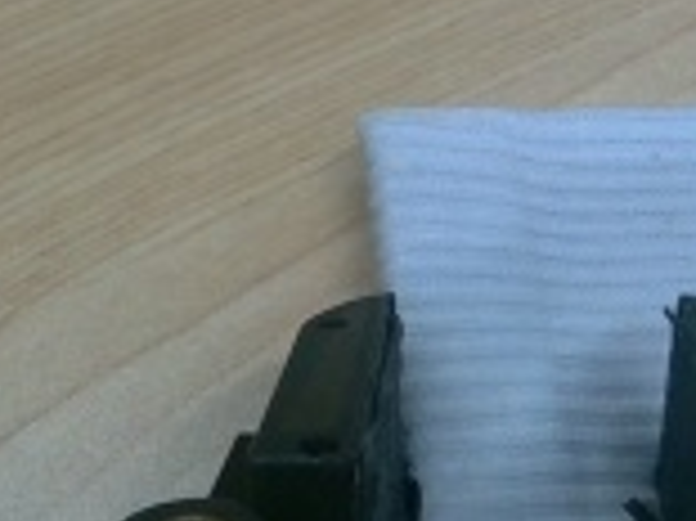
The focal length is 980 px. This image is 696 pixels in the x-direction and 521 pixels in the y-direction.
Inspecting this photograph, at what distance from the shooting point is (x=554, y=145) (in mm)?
124

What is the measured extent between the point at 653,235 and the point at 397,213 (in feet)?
0.100

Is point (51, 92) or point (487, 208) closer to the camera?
point (487, 208)

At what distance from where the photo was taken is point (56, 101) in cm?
13.9

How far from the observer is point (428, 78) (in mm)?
136

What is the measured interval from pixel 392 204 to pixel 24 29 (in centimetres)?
6.6

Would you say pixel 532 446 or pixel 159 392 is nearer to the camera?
pixel 532 446

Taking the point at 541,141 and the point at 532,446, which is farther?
the point at 541,141

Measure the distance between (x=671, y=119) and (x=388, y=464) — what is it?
0.068 m

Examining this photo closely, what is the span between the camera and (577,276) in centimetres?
10.2

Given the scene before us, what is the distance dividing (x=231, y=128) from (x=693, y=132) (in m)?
0.061

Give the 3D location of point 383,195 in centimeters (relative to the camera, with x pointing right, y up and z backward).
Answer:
(0.5, 0.8, -11.8)

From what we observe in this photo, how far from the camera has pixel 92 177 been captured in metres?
0.132

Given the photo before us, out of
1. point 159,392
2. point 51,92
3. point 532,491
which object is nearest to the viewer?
point 532,491

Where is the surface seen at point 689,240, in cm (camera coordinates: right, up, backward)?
(4.0, 0.2, -11.2)

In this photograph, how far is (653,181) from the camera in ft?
0.396

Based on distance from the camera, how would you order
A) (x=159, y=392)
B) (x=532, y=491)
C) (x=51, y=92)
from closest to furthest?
1. (x=532, y=491)
2. (x=159, y=392)
3. (x=51, y=92)

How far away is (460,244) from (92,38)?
0.070 metres

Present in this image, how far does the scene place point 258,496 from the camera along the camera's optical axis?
2.78 inches

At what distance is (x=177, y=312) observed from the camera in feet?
0.395

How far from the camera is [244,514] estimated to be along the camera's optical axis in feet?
0.231

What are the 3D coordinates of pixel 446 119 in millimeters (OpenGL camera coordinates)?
(13, 18, -126)

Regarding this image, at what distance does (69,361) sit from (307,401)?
0.050 m
